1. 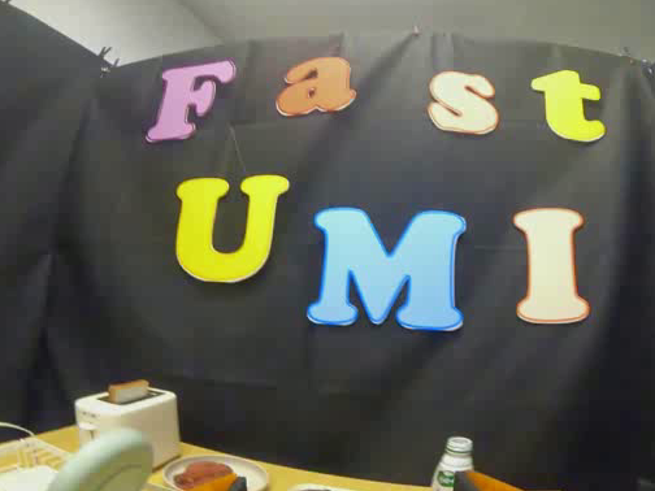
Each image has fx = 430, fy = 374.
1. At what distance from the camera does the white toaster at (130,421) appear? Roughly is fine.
Roughly 66 centimeters from the viewpoint.
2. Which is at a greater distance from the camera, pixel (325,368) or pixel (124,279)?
Farther: pixel (124,279)
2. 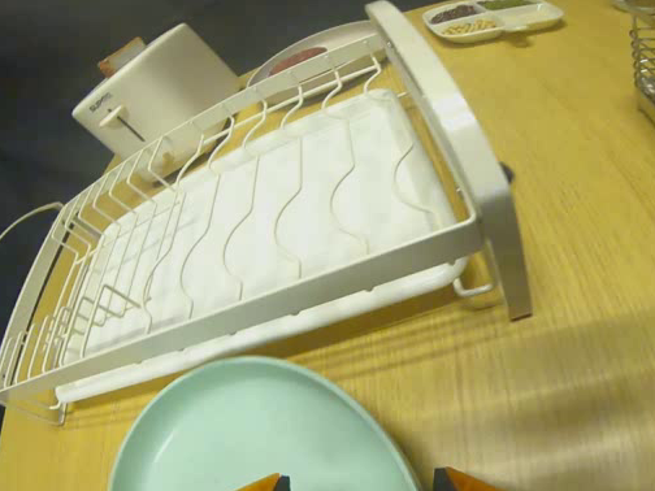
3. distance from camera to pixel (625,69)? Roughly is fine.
27 centimeters or so.
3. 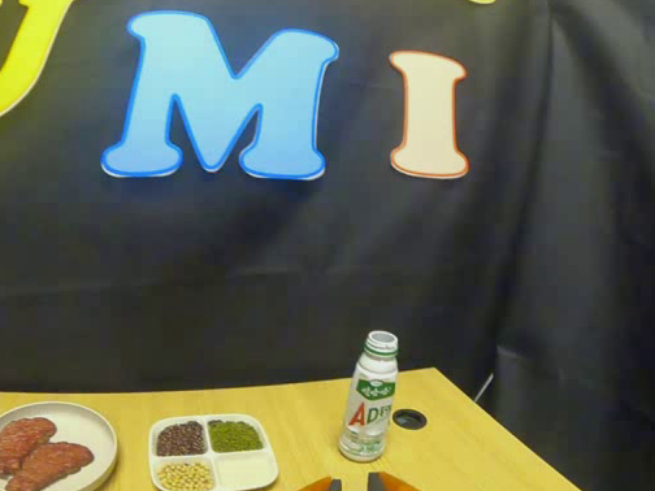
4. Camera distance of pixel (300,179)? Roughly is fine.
74 centimeters or so.
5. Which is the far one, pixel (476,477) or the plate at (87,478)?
Pixel (476,477) is deeper.
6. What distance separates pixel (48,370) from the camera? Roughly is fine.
Roughly 60 centimeters.
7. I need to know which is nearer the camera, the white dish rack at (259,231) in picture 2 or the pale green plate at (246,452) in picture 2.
I'd say the pale green plate.
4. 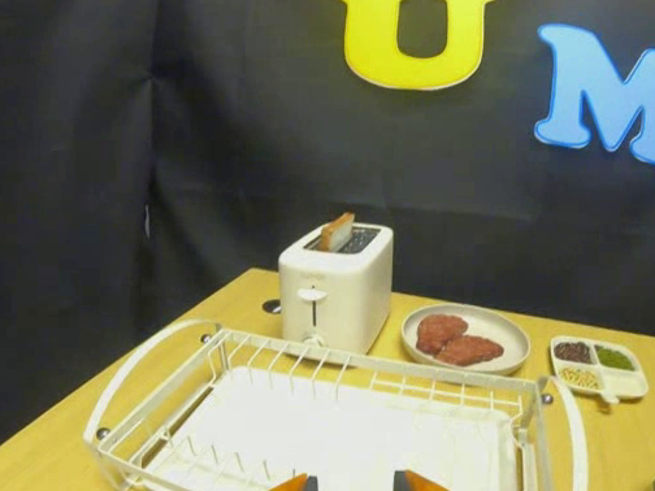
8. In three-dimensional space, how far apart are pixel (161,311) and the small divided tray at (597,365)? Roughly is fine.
Roughly 99 centimeters in a straight line.
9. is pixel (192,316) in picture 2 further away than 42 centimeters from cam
no
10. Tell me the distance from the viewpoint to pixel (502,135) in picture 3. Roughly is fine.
Roughly 86 centimeters.
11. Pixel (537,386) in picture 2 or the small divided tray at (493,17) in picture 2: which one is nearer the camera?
Pixel (537,386) in picture 2.
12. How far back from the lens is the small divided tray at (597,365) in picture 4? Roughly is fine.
Roughly 51 centimeters.
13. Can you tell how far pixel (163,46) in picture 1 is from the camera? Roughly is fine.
It's 192 centimeters away.
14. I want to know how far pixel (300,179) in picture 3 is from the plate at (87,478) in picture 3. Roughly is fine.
62 centimeters or so.
